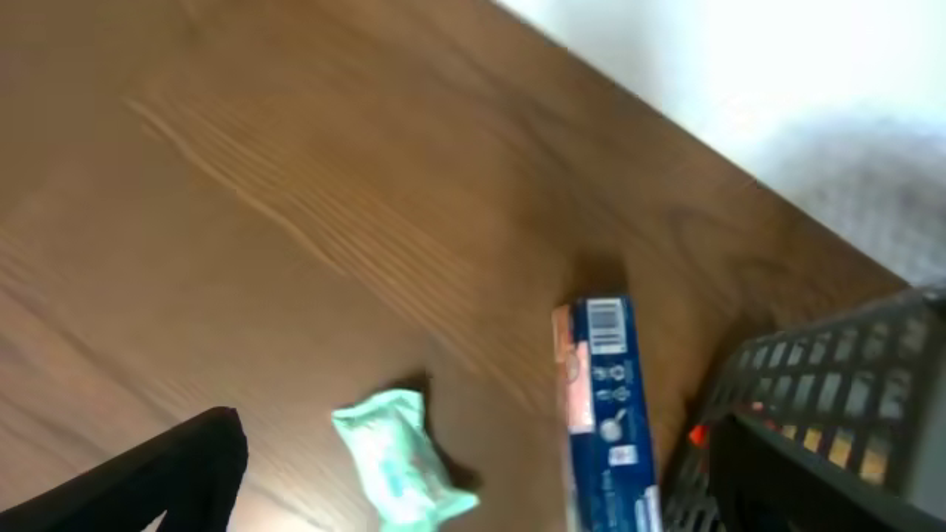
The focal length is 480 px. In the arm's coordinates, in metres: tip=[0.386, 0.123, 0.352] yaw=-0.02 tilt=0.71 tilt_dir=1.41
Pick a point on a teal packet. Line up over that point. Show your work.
Teal packet: at (411, 494)
Going straight down, the gripper lands at: (427, 398)
Gap right in the picture: about -0.011 m
Gap up in the picture: about -0.075 m
Picture right, in the arm's axes = (cos(yaw), sin(yaw)) = (cos(-0.02), sin(-0.02)) = (1.000, -0.020)
Picture up, in the arm's axes = (-sin(yaw), cos(yaw)) = (0.020, 1.000)
Move = gap right * picture right + gap up * picture up = -0.011 * (1.000, -0.020) + (-0.075) * (0.020, 1.000) = (-0.012, -0.075) m
Goal = tip + move = (0.386, 0.123) + (-0.012, -0.075) = (0.374, 0.048) m
Length of the move = sqrt((-0.012)^2 + (-0.075)^2) = 0.076 m
Lined up before the move (within 0.02 m)? 0.076 >= 0.02, so no
